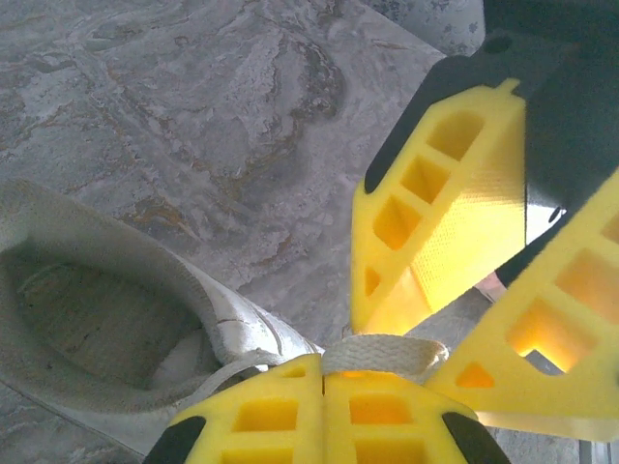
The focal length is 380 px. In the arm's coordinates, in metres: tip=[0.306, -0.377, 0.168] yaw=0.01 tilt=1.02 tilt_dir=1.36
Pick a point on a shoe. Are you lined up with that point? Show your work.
Shoe: pixel (117, 328)
Where the gripper would land, going straight down: (319, 375)
Offset right in the image ≈ -0.068 m
Offset up in the image ≈ 0.039 m
Image right, in the arm's axes = (cos(yaw), sin(yaw)) = (cos(0.01), sin(0.01)) = (1.000, 0.010)
Image up, in the arm's axes = (-sin(yaw), cos(yaw)) = (-0.010, 1.000)
Move = offset right * image right + offset up * image up = -0.068 * (1.000, 0.010) + 0.039 * (-0.010, 1.000) = (-0.068, 0.038) m
New position = tip + move = (0.306, -0.377) + (-0.068, 0.038) = (0.238, -0.339) m
Length of the move = sqrt((-0.068)^2 + 0.038^2) = 0.078 m
Lined up (within 0.02 m)? 0.078 >= 0.02, so no
